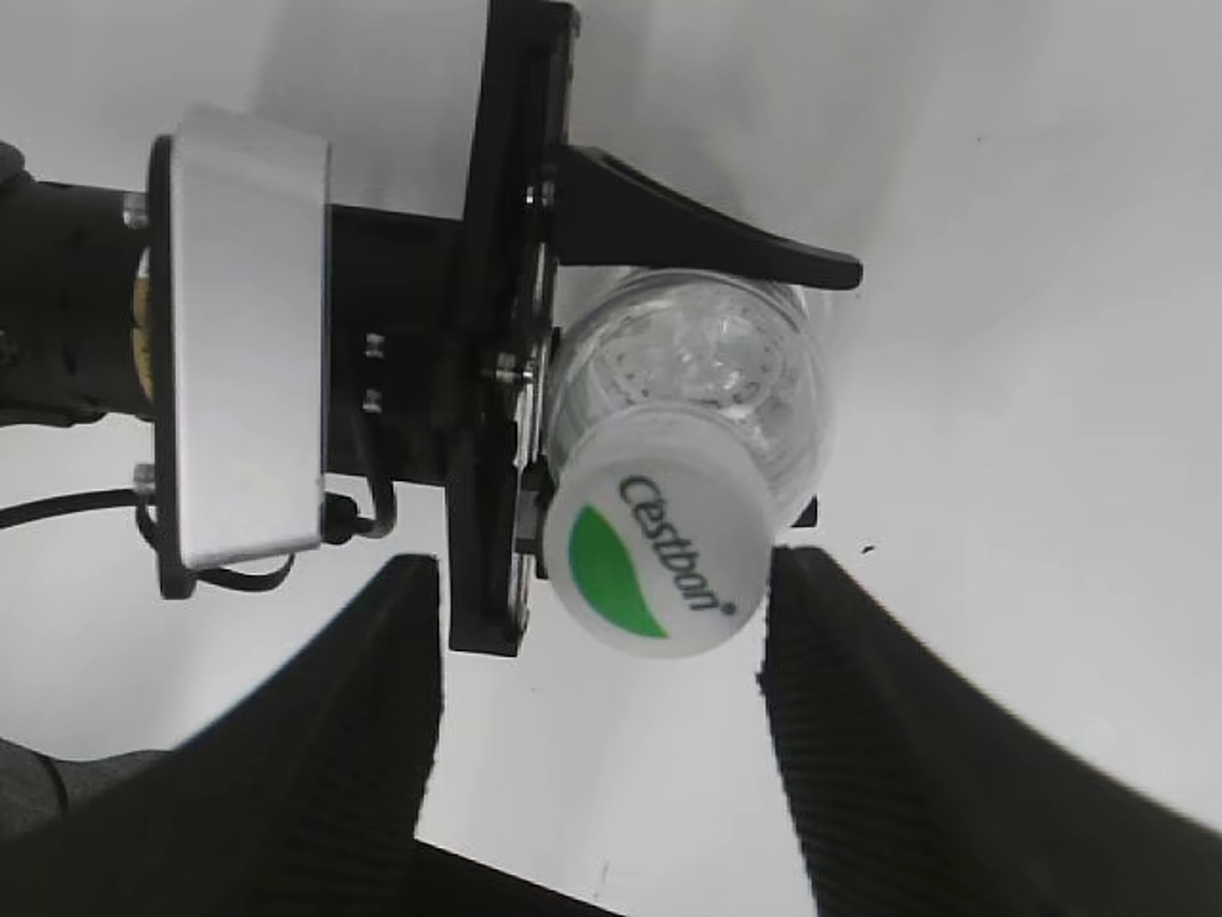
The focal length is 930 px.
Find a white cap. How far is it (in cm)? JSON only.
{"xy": [659, 516], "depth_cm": 12.1}
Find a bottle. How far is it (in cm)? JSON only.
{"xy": [676, 449], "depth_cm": 12.3}
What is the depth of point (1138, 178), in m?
0.255
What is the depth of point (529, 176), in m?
0.211
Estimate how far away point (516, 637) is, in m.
0.247
